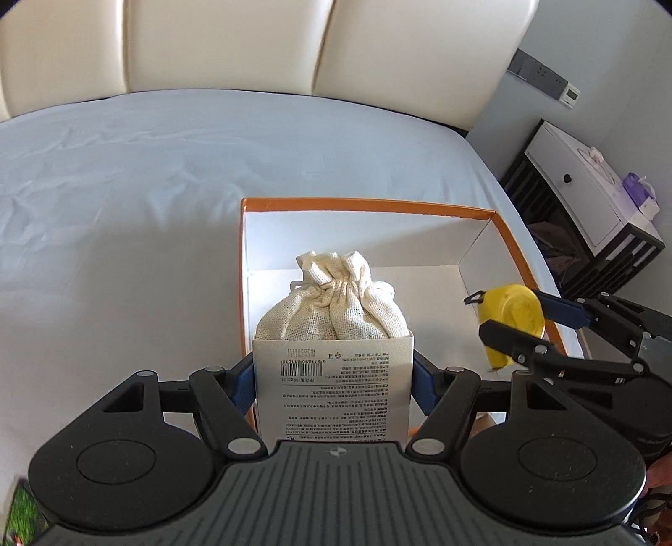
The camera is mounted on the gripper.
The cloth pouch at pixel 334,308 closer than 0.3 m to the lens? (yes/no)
Yes.
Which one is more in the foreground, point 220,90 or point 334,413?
Point 334,413.
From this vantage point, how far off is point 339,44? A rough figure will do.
0.54 m.
